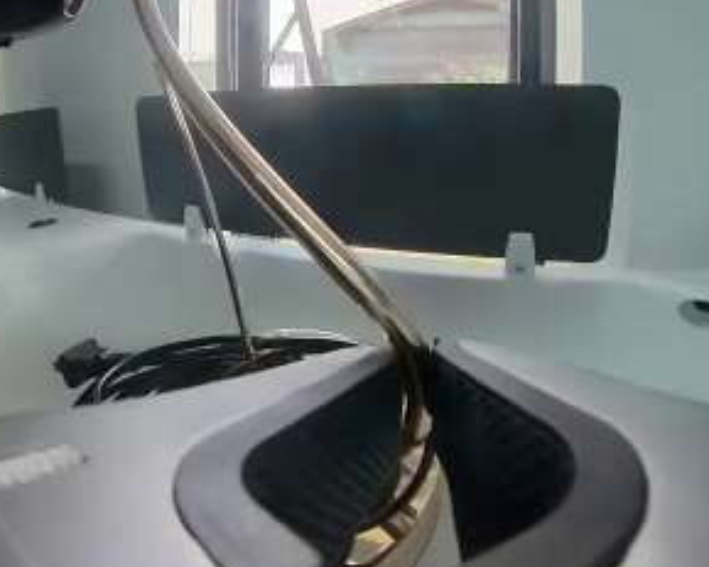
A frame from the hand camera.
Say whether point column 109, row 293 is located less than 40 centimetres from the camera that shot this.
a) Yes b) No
b) No

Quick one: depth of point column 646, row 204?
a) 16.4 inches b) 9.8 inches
a) 16.4 inches

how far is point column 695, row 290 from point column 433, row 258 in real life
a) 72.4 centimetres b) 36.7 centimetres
b) 36.7 centimetres

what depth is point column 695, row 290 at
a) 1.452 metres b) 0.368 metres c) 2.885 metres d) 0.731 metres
b) 0.368 metres

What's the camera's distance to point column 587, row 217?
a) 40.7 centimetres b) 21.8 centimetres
a) 40.7 centimetres

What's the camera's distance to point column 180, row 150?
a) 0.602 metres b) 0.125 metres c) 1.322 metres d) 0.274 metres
a) 0.602 metres

